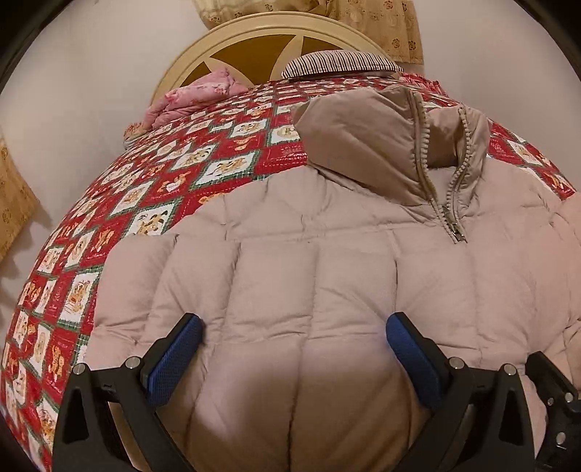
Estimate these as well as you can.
Between the spot at pixel (403, 101) and the spot at pixel (199, 129), how much farther out is the latter in cm? Leave out the unit. -> 44.1
Camera distance of the spot at pixel (161, 383) in cm? Leave out the unit. -> 6.1
Work out how far the spot at pixel (144, 410) is from the camera's viewpoint. Answer in cm. Leave out the unit. -> 4.0
Can you tell how far the spot at pixel (304, 163) is from the camera in cm? Leave out the unit. -> 25.2
